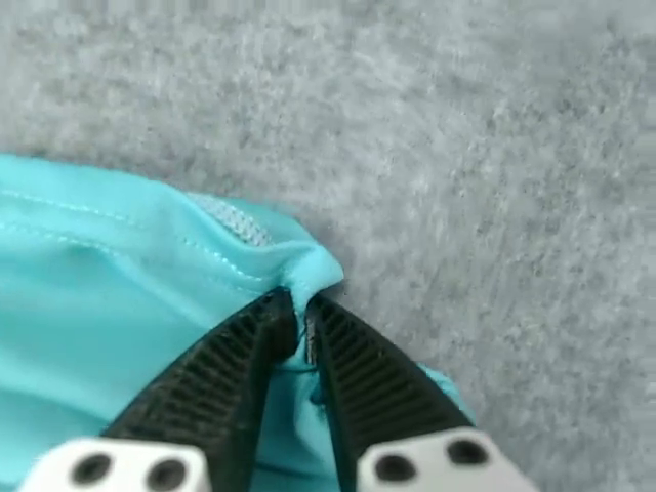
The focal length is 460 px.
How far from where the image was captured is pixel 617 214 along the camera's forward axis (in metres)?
0.133

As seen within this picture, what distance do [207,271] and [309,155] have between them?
0.040 metres

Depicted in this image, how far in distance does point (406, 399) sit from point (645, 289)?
0.090 meters

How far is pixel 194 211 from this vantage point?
11.6cm

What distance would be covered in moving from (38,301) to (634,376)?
0.164 m

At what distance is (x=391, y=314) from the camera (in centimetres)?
12.3

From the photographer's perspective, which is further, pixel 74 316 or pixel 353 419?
pixel 74 316

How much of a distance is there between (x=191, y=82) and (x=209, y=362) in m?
0.067

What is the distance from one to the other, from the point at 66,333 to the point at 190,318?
0.097ft

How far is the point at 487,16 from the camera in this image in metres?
0.124

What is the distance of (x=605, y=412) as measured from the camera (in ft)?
0.442

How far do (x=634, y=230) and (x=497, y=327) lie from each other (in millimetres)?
50

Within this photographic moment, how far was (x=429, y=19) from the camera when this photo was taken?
0.122m

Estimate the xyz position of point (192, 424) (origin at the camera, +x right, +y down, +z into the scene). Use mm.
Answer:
(-23, 33, 84)

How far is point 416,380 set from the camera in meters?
0.095

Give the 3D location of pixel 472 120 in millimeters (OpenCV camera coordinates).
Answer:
(40, -32, 124)

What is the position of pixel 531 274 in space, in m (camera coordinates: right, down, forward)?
(0.058, 0.010, 0.129)

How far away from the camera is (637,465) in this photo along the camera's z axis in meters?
0.137

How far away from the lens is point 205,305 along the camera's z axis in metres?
0.121

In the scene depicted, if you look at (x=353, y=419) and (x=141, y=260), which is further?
(x=141, y=260)
